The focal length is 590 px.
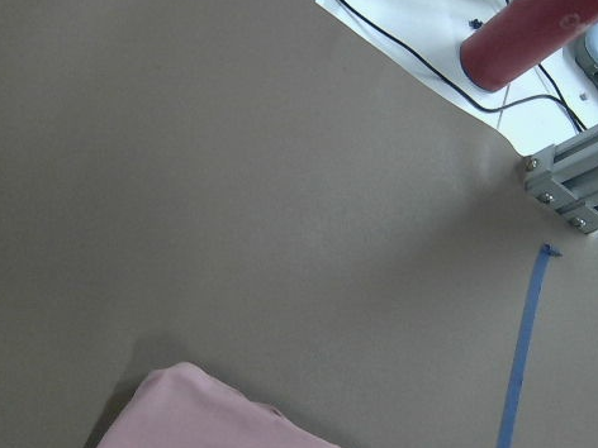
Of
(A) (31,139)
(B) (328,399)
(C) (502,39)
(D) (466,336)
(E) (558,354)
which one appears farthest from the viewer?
(C) (502,39)

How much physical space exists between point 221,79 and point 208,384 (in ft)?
0.552

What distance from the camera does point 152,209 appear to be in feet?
0.944

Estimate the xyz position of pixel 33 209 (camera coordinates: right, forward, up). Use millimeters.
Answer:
(-118, 262, 6)

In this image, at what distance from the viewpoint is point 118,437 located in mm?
243

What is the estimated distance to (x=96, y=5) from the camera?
31.3cm

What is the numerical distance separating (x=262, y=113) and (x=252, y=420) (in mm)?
169

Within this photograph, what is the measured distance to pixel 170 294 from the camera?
0.277m

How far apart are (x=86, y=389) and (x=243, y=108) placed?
172mm

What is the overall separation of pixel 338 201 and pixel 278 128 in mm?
55

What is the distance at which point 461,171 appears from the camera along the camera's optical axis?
1.305 ft

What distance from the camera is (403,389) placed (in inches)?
12.56

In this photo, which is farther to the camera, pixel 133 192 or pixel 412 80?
pixel 412 80

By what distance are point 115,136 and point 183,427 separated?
143 millimetres

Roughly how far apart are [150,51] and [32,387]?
0.182 m

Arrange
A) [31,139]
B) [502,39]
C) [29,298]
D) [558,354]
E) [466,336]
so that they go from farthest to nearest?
[502,39] → [558,354] → [466,336] → [31,139] → [29,298]

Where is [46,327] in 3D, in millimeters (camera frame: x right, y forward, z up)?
(-107, 247, -44)

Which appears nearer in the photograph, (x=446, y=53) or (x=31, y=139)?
(x=31, y=139)

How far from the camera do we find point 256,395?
27.9cm

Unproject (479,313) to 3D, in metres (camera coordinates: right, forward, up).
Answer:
(0.111, 0.363, -0.055)

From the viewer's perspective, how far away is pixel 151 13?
327 millimetres

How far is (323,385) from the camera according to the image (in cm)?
29.7

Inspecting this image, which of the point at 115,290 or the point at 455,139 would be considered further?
the point at 455,139
